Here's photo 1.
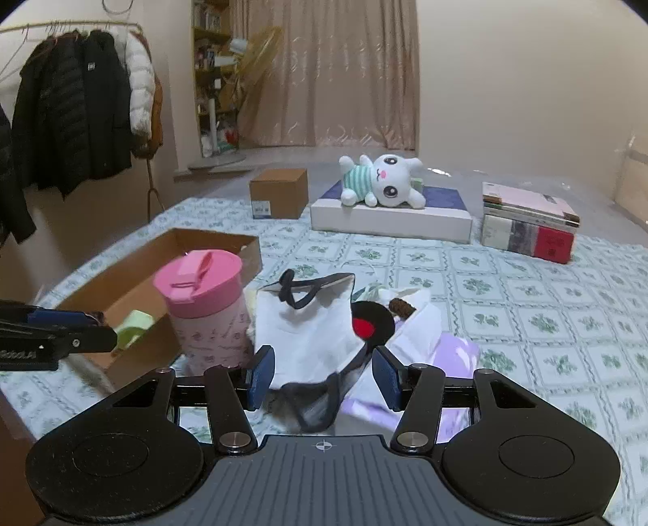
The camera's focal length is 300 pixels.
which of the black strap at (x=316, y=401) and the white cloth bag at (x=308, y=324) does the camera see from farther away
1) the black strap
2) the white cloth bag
2

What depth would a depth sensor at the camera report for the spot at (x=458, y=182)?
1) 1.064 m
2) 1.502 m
1

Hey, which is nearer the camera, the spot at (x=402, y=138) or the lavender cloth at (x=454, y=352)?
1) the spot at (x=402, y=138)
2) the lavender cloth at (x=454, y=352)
2

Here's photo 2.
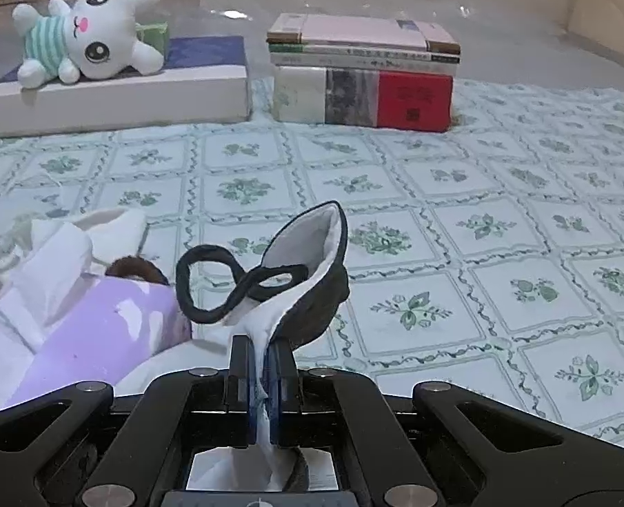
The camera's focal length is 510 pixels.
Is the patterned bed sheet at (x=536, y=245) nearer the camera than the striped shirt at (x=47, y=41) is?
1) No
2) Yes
2

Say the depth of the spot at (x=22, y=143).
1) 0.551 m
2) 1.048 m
1

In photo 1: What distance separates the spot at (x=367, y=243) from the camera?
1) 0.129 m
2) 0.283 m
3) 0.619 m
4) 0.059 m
3

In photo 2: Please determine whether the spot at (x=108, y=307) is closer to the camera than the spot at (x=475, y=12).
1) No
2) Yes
2

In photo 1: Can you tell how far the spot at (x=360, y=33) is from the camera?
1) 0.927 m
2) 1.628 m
2

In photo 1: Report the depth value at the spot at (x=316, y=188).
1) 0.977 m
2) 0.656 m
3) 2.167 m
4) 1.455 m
1

